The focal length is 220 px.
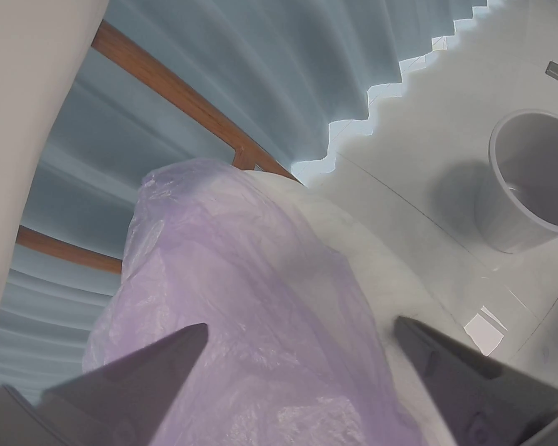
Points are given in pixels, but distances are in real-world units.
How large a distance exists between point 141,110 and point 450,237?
687 mm

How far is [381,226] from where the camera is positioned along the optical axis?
510mm

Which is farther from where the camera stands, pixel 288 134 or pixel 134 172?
pixel 288 134

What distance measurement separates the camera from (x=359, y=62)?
50.8 cm

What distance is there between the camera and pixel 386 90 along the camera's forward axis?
0.624 meters

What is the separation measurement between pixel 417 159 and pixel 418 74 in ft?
1.292

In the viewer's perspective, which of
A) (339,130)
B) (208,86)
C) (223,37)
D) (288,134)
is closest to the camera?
(223,37)

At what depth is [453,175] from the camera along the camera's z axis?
431mm

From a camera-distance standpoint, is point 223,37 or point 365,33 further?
point 365,33

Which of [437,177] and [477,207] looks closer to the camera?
[477,207]

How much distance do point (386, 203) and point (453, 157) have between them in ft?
0.746

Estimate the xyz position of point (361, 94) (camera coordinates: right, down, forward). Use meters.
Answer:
(0.227, -0.364, 0.520)

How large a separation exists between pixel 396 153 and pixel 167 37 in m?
0.617

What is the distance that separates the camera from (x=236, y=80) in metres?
0.392

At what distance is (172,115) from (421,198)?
1.934 feet

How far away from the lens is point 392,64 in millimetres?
501

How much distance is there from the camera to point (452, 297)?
36.6 cm

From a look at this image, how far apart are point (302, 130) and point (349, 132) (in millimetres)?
241

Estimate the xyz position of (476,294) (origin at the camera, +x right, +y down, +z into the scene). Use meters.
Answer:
(0.415, 0.156, 0.334)

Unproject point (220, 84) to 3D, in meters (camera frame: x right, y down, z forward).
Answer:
(-0.129, -0.295, 0.404)

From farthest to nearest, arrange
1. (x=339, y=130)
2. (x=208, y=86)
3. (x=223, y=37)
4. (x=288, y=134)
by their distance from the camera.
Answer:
(x=339, y=130), (x=288, y=134), (x=208, y=86), (x=223, y=37)

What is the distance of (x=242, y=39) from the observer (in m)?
0.310

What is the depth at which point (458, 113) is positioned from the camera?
47.1cm
